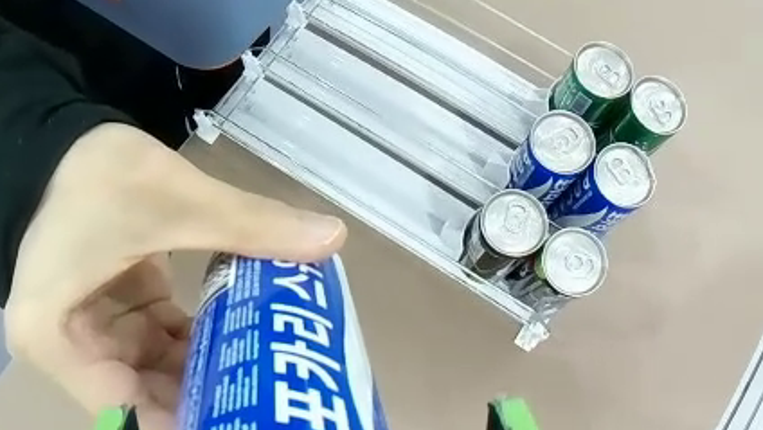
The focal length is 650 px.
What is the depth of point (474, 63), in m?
0.630
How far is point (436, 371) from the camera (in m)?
0.559
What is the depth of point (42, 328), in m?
0.213
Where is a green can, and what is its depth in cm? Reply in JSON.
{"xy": [594, 83], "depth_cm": 47.3}
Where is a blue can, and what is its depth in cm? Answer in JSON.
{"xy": [558, 146], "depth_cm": 46.3}
